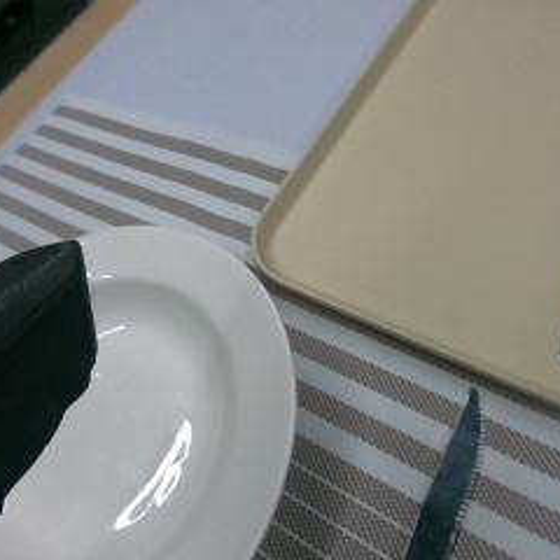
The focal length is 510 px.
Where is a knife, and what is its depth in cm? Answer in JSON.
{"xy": [446, 491], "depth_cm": 20.4}
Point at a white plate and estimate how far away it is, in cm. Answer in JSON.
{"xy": [185, 409], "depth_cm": 24.9}
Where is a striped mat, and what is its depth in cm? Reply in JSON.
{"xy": [360, 395], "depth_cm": 23.6}
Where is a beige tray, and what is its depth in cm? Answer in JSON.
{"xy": [544, 176], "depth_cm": 27.1}
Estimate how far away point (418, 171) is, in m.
0.293
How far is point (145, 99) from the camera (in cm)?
39.9
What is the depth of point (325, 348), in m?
0.252
